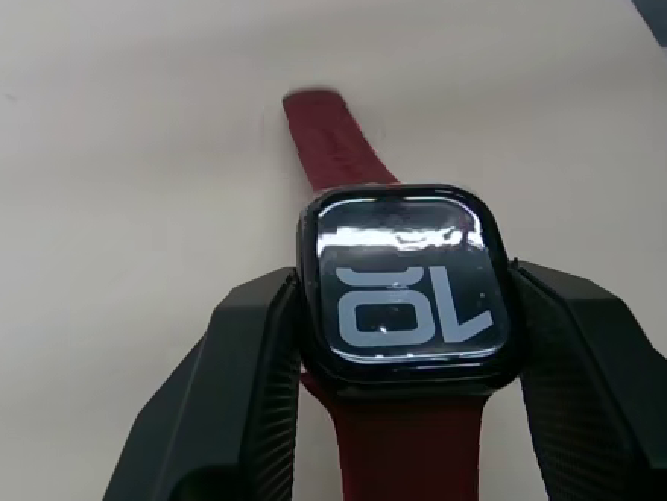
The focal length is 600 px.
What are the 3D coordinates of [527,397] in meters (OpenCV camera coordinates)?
(0.030, 0.023, 0.093)

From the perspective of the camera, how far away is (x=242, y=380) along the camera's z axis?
0.067 metres

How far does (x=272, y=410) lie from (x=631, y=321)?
0.149ft

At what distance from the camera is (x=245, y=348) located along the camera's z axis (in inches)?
2.87

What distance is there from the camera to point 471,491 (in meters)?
0.086

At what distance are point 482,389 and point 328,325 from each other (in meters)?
0.024

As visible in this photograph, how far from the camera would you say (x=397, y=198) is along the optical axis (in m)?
0.103

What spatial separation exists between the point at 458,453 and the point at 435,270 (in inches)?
1.06

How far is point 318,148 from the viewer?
176mm

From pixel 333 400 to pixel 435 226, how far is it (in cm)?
3.3

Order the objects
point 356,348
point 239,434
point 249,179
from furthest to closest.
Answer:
point 249,179, point 356,348, point 239,434

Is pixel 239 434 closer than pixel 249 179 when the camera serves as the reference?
Yes

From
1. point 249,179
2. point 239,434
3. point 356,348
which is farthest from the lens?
point 249,179

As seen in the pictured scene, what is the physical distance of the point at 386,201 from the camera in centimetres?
10.3

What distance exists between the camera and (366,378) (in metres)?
0.082

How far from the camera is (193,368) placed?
0.234 feet

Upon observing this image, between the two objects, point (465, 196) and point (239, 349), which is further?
point (465, 196)

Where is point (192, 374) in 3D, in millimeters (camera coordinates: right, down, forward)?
(-17, 14, 70)

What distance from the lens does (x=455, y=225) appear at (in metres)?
0.099

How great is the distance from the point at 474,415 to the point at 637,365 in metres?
0.027

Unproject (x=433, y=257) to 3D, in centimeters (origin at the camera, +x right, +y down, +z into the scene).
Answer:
(1.5, 0.1, 9.4)

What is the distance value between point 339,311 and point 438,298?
15 millimetres

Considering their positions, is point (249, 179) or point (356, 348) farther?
point (249, 179)
